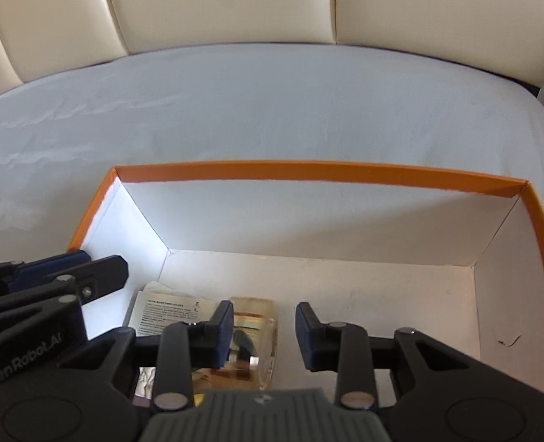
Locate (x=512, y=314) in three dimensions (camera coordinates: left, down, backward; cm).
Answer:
(-15.1, 5.7, -15.0)

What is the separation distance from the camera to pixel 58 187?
0.36 m

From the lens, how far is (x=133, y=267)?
0.23 metres

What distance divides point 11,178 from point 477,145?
69.4cm

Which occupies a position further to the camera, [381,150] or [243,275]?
[381,150]

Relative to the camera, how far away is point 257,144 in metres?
0.35

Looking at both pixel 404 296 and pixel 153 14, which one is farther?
pixel 153 14

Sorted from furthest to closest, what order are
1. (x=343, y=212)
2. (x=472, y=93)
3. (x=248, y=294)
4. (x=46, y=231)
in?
(x=472, y=93) → (x=46, y=231) → (x=248, y=294) → (x=343, y=212)

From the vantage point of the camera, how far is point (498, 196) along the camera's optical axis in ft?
0.52

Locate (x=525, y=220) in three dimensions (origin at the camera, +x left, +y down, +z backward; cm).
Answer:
(-15.2, -0.2, -14.5)

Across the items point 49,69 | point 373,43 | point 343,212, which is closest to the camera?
point 343,212

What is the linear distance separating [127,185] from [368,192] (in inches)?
6.38

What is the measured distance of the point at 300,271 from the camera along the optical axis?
0.25m

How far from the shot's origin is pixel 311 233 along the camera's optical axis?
0.745ft

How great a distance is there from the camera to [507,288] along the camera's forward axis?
0.529 ft

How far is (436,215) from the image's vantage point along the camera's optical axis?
187mm

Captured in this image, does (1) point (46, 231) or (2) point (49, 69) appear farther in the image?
(2) point (49, 69)

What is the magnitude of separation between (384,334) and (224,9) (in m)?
0.55

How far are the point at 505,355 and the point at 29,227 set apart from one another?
19.81 inches

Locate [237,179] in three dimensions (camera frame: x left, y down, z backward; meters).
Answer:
(0.021, -0.025, -0.190)

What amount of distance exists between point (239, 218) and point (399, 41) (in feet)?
1.48

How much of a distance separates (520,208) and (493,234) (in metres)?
0.04

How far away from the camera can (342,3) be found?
422 millimetres
